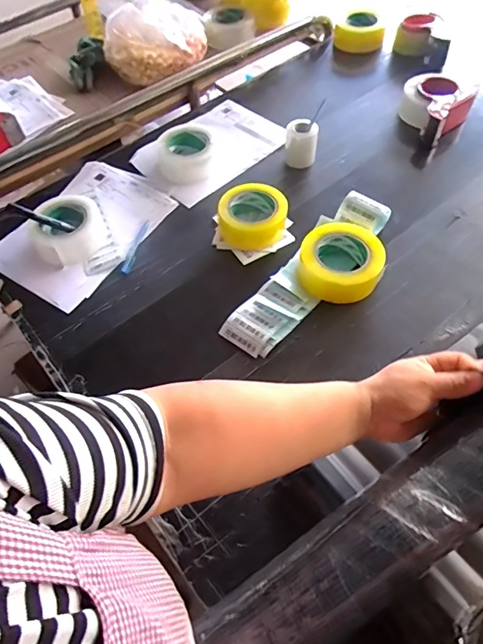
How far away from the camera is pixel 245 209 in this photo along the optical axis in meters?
0.780

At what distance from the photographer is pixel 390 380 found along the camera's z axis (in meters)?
0.432

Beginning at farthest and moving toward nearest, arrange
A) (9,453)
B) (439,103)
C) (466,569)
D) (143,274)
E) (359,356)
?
(439,103) > (143,274) > (359,356) > (466,569) > (9,453)

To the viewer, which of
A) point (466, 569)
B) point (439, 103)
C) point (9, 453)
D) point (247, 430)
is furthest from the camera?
point (439, 103)

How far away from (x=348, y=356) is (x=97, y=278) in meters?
0.429

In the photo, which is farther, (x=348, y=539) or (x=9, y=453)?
(x=348, y=539)

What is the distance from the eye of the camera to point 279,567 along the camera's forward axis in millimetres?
416

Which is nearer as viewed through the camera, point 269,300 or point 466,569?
point 466,569

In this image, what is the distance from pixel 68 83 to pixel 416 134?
2.533ft

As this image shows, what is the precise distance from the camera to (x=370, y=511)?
40.8 centimetres

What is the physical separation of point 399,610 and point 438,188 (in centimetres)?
69.7

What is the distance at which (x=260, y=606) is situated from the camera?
385mm

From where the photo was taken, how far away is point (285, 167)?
33.74 inches

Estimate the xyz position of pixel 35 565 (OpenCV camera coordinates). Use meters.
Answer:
(-0.104, 0.123, 0.211)

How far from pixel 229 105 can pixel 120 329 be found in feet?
1.953

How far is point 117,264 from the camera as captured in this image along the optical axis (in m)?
0.747

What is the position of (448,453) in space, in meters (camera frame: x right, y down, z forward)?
(0.197, 0.126, 0.421)

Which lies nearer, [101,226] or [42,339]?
[42,339]

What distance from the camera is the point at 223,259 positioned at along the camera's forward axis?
74.9 centimetres

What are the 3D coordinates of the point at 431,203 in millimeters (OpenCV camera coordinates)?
(337, -210, 802)

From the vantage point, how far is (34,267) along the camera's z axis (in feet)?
2.499

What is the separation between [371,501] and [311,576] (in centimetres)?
8.9

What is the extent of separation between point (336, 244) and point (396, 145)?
368mm
